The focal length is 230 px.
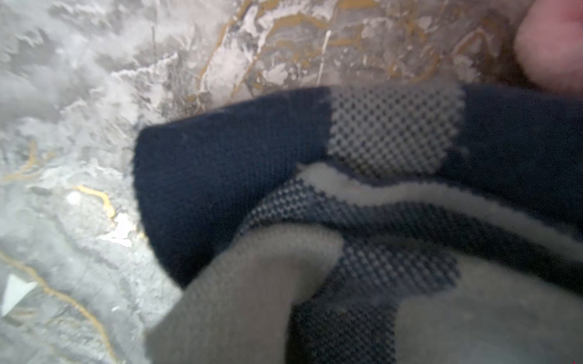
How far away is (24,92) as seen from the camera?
0.228 feet

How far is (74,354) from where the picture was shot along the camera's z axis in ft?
0.30

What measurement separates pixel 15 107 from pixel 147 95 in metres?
0.04

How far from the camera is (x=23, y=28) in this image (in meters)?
0.07

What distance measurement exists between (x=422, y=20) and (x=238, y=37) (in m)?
0.07

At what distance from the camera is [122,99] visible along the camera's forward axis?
0.07 metres

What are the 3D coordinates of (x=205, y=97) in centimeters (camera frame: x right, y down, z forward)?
(-3.1, -2.8, 7.9)

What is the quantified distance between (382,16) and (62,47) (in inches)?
4.21

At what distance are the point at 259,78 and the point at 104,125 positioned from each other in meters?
0.06

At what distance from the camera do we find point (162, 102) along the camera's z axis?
7.7cm

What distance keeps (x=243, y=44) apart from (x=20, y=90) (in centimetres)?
7.6

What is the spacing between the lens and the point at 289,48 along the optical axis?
0.08 metres

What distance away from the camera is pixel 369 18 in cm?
8.3

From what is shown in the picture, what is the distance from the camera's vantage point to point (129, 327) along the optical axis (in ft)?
0.30

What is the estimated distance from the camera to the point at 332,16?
81mm

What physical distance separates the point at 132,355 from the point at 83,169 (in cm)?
7.7

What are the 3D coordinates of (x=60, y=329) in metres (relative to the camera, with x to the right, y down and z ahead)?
(-0.095, 0.057, 0.087)

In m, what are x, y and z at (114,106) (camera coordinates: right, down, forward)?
(-0.061, -0.024, 0.075)
